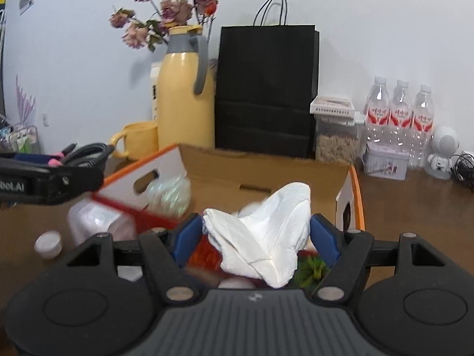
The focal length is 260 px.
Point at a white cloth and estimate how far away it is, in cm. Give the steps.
Position in the image: (258, 244)
Endpoints: (222, 254), (309, 228)
Size in pixels = √((309 − 222)² + (254 − 228)²) = 91 px
True size ≈ 4.7 cm
Distance from the camera = focal length × true size ÷ size in pixels = 260 × 4.7 ÷ 91 = 13.4 cm
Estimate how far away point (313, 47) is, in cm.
52.3
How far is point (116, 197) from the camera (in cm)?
32.3
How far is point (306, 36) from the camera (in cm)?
52.3
